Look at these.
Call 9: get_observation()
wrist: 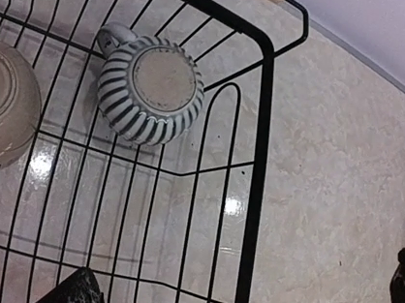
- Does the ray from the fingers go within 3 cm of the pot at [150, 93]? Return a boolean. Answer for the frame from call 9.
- False
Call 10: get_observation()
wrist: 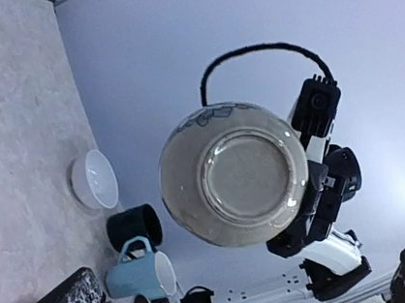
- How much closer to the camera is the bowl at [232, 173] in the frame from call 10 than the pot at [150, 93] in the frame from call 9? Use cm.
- 6.7 cm.
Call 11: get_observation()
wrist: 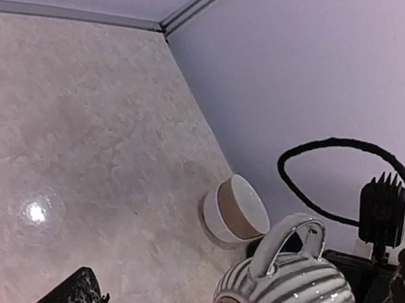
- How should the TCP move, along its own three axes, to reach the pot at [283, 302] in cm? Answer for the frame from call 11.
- Right by 2.4 cm; down by 8.8 cm; forward by 5.1 cm.
